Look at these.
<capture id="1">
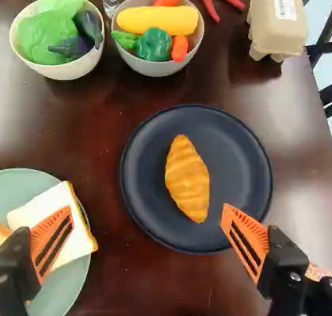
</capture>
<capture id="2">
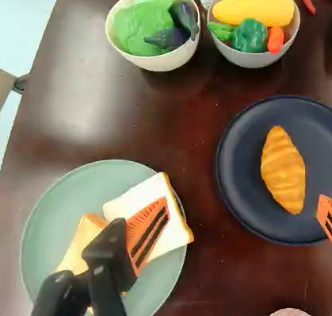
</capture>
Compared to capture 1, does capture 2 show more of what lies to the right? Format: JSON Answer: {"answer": "no"}
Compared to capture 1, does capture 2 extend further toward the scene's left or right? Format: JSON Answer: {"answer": "left"}
